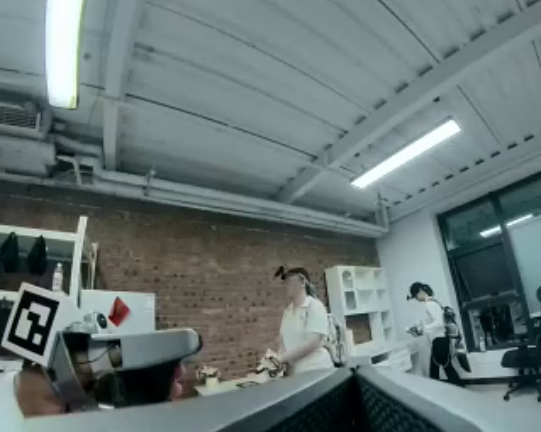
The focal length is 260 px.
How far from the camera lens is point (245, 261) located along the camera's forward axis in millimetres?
2961

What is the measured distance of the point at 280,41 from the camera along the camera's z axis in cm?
156.8

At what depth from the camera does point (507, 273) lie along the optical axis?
2.296 m

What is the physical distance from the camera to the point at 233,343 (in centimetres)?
254.4

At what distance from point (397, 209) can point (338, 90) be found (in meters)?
2.512

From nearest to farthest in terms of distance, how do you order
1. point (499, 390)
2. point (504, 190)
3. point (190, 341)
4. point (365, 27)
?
point (190, 341)
point (365, 27)
point (499, 390)
point (504, 190)

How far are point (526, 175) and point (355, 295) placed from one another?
9.361ft

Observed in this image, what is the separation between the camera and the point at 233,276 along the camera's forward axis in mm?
2830

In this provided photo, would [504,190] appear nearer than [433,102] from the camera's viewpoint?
No

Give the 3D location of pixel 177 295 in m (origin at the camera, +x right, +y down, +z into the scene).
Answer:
(-0.936, 0.751, 2.514)

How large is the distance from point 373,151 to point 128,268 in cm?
270.5

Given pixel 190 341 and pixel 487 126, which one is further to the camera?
pixel 487 126

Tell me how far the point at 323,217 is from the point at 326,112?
1.439 m

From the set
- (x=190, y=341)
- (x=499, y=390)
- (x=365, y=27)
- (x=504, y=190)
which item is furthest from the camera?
(x=504, y=190)

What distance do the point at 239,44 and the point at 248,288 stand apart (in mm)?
2285

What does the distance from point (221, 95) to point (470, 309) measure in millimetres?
3869

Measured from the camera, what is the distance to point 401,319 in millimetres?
3368

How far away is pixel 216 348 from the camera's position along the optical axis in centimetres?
245.9

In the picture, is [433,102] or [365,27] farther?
[433,102]

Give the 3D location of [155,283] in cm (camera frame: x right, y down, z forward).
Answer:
(-112.7, 61.9, 246.9)

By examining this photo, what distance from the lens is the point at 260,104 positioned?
2079mm

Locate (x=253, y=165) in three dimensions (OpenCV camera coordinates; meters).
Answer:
(-0.191, -0.546, 2.844)

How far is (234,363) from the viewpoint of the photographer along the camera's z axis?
8.070 feet
